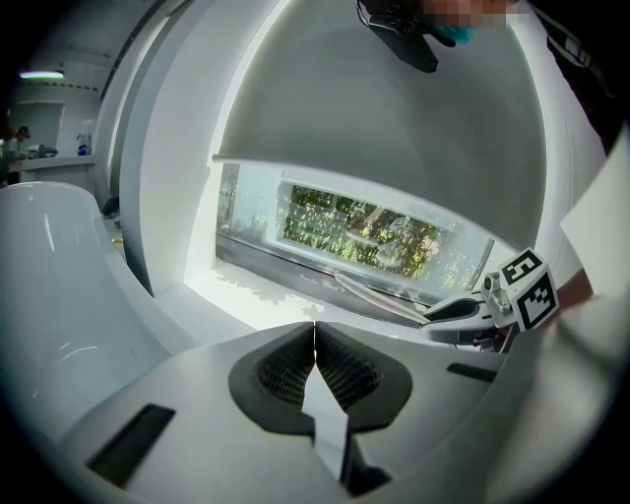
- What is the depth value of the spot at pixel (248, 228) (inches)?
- The spot at pixel (248, 228) sits about 26.2 in away.
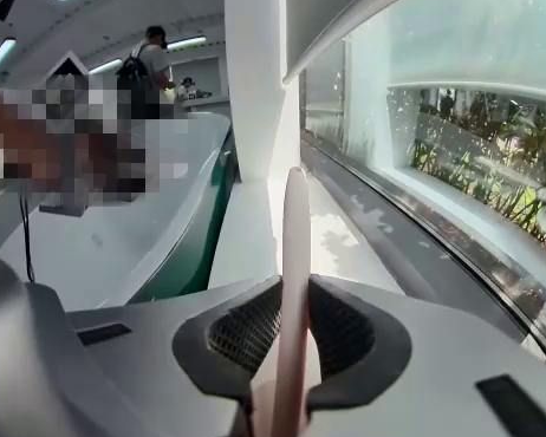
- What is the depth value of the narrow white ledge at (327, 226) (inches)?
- The narrow white ledge at (327, 226) sits about 14.4 in away.
